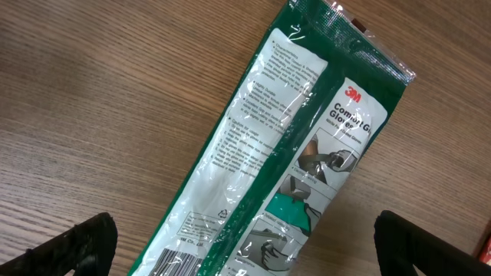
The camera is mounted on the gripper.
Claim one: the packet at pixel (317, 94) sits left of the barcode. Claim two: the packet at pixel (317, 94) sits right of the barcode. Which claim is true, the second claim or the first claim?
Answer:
The second claim.
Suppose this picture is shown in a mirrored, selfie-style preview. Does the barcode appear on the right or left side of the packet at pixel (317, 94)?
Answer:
Right.
